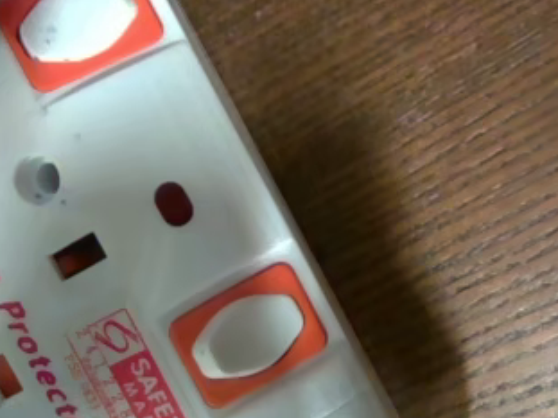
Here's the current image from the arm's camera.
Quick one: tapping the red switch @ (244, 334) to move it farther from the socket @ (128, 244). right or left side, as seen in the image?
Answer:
left
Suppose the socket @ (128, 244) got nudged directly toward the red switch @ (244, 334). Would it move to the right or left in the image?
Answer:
right
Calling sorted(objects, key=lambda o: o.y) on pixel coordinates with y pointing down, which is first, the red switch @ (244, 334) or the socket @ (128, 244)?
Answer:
the socket
